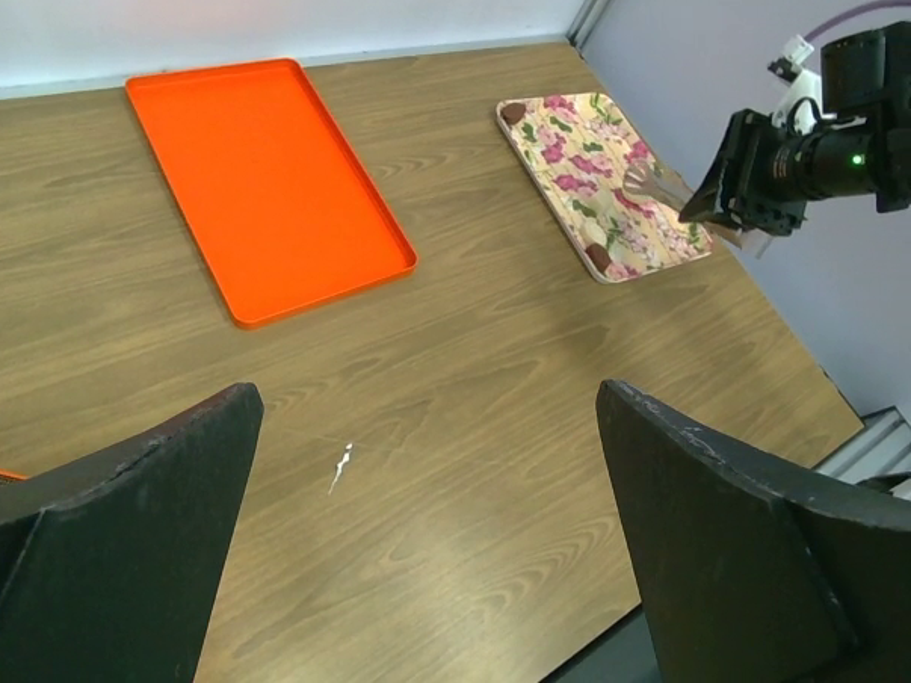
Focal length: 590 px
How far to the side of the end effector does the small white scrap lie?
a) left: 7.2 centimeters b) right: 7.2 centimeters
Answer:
a
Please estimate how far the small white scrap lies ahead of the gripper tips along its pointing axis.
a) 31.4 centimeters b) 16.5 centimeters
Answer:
b
